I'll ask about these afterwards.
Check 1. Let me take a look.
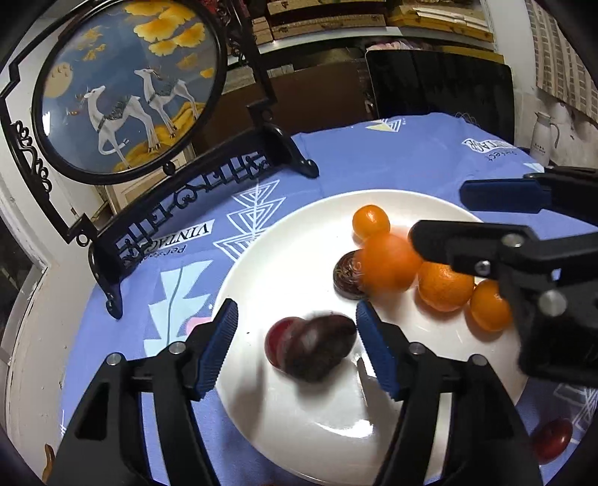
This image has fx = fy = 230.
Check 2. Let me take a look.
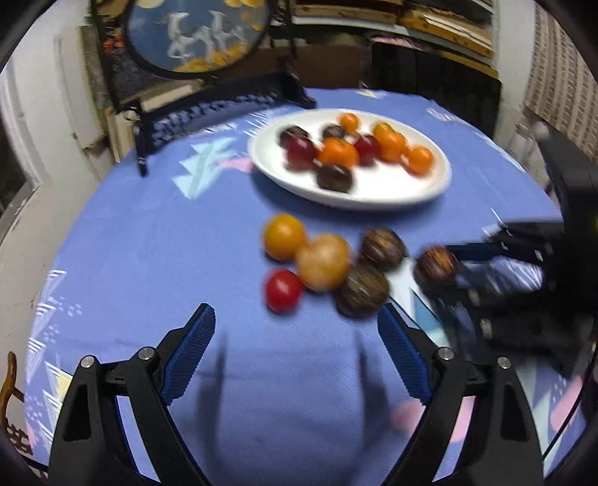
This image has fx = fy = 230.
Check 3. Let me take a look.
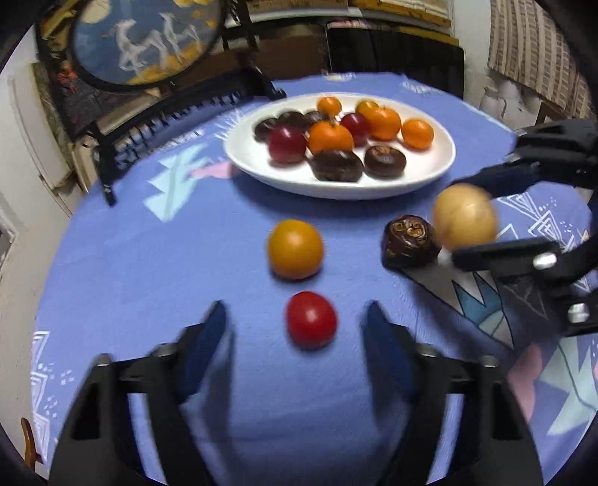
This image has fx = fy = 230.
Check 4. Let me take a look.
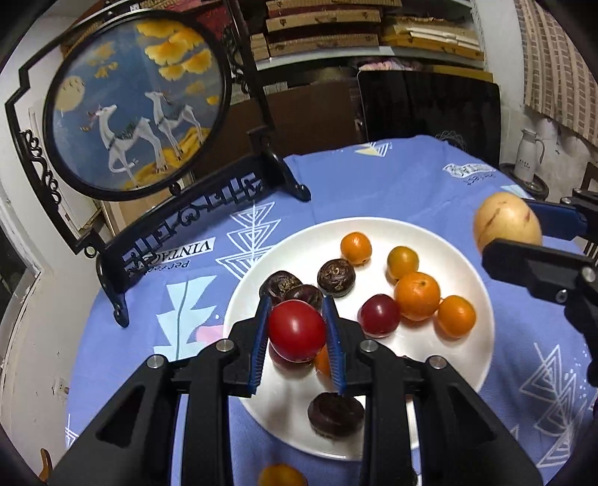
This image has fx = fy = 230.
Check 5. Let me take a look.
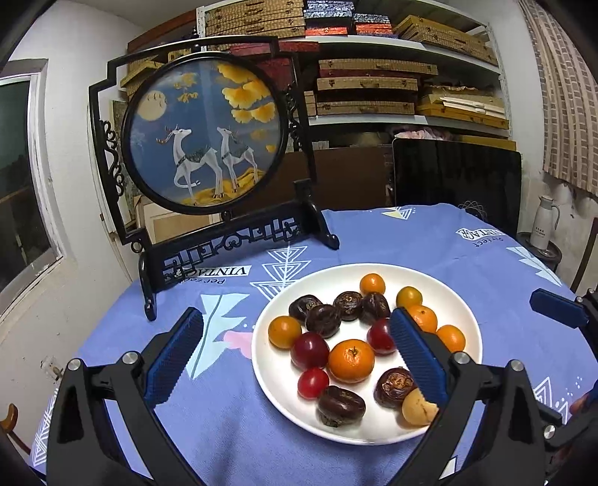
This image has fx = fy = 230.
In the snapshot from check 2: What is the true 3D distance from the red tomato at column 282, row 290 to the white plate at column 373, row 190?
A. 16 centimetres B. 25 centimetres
A
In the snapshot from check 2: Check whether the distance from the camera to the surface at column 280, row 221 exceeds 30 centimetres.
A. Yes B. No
B
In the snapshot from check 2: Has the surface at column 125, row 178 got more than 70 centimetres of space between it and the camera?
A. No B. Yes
A
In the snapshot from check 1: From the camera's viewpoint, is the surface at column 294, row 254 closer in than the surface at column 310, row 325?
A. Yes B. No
B
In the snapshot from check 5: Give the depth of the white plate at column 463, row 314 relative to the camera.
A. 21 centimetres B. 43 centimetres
A
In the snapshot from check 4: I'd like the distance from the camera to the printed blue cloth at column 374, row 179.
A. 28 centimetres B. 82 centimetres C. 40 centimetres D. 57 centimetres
C
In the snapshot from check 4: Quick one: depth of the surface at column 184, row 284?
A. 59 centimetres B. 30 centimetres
B
